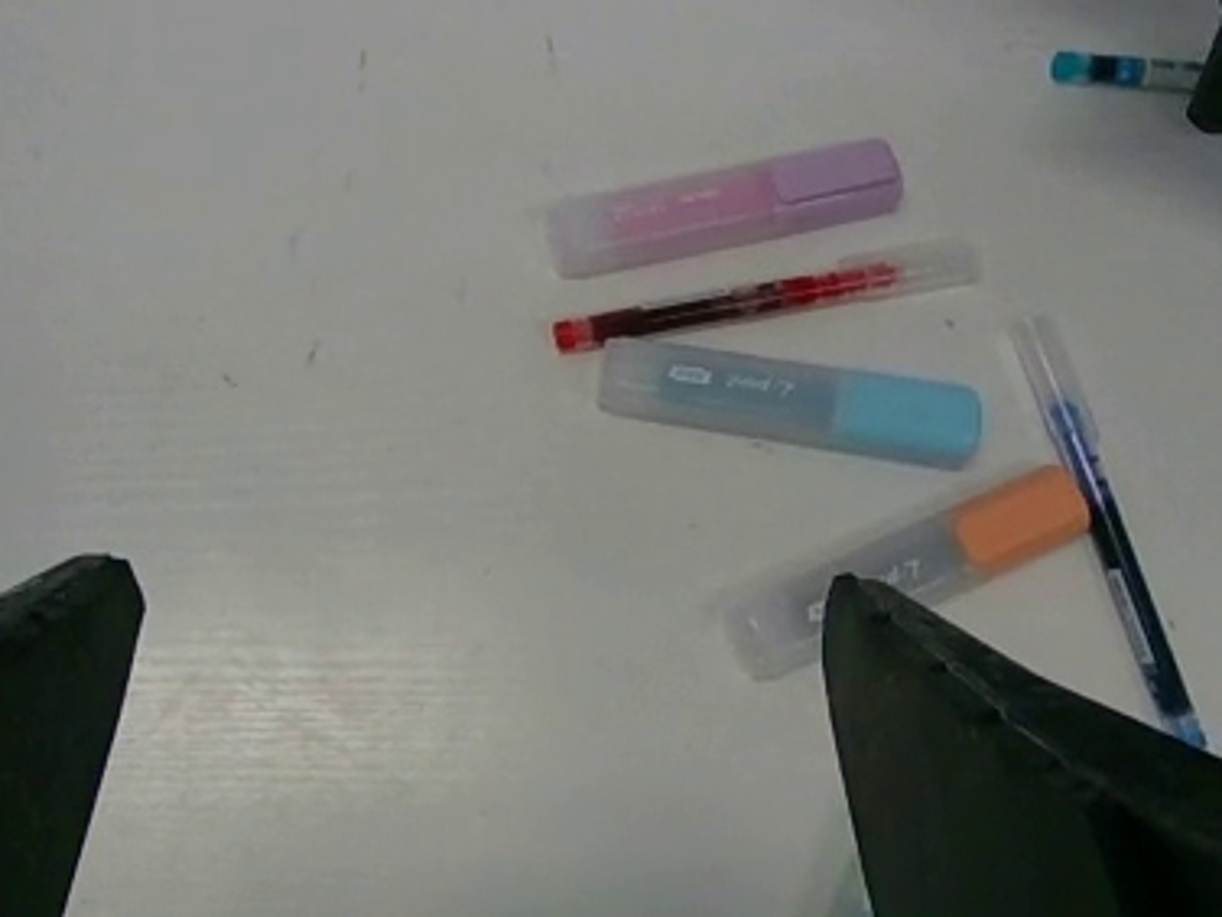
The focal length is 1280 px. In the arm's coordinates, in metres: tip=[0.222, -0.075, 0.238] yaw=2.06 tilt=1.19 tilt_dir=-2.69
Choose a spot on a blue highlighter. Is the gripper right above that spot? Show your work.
Blue highlighter: pixel (677, 385)
Spot straight below the gripper: (445, 750)
Offset right in the picture ≈ 0.068 m
Offset up in the picture ≈ 0.108 m
Picture right, in the arm's axes = (cos(yaw), sin(yaw)) = (cos(2.06), sin(2.06)) = (-0.470, 0.883)
Picture up, in the arm's axes = (-sin(yaw), cos(yaw)) = (-0.883, -0.470)
Move = offset right × picture right + offset up × picture up = 0.068 × (-0.470, 0.883) + 0.108 × (-0.883, -0.470) = (-0.127, 0.009) m
Target = tip + move = (0.222, -0.075) + (-0.127, 0.009) = (0.095, -0.066) m
Distance to move = √((-0.127)² + 0.009²) = 0.127 m
Lined up (within 0.02 m)? 0.127 ≥ 0.02, so no
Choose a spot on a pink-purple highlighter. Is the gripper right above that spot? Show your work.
Pink-purple highlighter: pixel (658, 222)
Spot straight below the gripper: (445, 750)
Offset right in the picture ≈ 0.063 m
Offset up in the picture ≈ 0.163 m
Picture right, in the arm's axes = (cos(yaw), sin(yaw)) = (cos(2.06), sin(2.06)) = (-0.470, 0.883)
Picture up, in the arm's axes = (-sin(yaw), cos(yaw)) = (-0.883, -0.470)
Move = offset right × picture right + offset up × picture up = 0.063 × (-0.470, 0.883) + 0.163 × (-0.883, -0.470) = (-0.174, -0.021) m
Target = tip + move = (0.222, -0.075) + (-0.174, -0.021) = (0.048, -0.096) m
Distance to move = √((-0.174)² + (-0.021)²) = 0.175 m
Lined up (within 0.02 m)? 0.175 ≥ 0.02, so no
